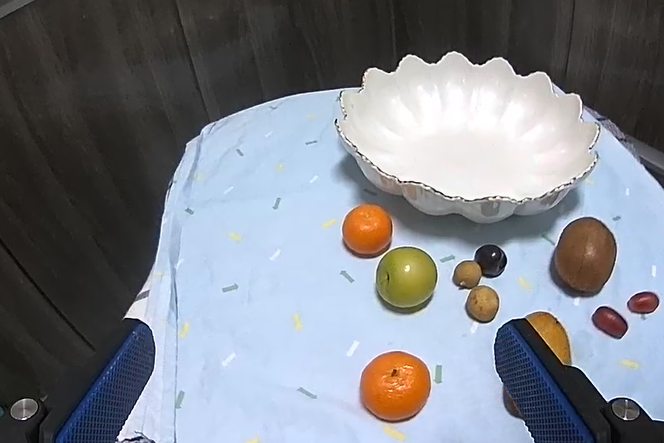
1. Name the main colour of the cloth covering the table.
The cloth is light blue.
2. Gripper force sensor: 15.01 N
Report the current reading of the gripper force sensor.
The gripper force sensor reads 15.01 N.
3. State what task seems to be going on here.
Possibly putting fruit into a bowl
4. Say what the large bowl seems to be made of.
Glazed ceramic or porcelain
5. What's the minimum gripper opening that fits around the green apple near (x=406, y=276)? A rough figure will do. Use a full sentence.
Side to side, the width of the green apple near (x=406, y=276) is about 47 mm.
